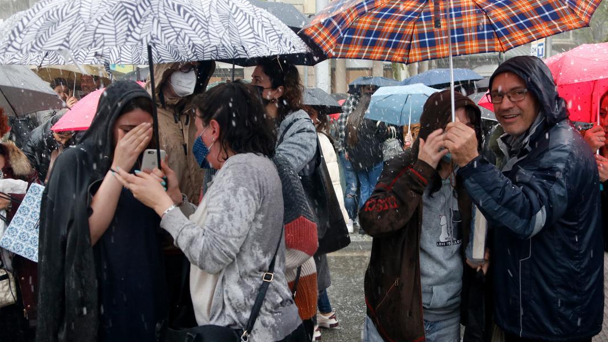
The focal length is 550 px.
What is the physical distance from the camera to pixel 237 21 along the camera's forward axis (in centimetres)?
251

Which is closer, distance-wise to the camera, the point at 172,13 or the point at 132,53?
the point at 172,13

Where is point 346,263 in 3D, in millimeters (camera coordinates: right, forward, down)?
(589, 7678, 1297)

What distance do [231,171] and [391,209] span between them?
2.83 feet

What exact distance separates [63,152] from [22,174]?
157 cm

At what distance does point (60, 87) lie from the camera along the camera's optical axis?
7.39m

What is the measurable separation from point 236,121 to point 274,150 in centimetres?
25

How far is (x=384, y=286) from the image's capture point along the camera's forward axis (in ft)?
9.20

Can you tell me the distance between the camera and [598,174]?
268 centimetres

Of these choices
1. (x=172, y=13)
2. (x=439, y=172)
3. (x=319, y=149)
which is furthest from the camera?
(x=319, y=149)

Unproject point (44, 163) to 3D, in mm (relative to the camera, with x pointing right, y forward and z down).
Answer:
(-2918, 6121, -89)

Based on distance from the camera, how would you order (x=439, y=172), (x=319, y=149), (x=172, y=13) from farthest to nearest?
1. (x=319, y=149)
2. (x=439, y=172)
3. (x=172, y=13)

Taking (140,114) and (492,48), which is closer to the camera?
(140,114)

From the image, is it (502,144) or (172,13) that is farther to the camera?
(502,144)

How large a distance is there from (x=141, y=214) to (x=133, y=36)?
857 millimetres

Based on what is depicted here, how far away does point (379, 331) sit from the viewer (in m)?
2.87

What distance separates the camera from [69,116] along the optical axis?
4391mm

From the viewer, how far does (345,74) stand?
95.4ft

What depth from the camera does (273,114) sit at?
3.50 meters

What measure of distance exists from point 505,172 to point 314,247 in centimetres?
105

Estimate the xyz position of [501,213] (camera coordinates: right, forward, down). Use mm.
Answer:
(887, 2478, 192)

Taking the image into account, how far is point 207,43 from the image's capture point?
225cm

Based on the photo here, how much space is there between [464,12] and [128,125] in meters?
2.20
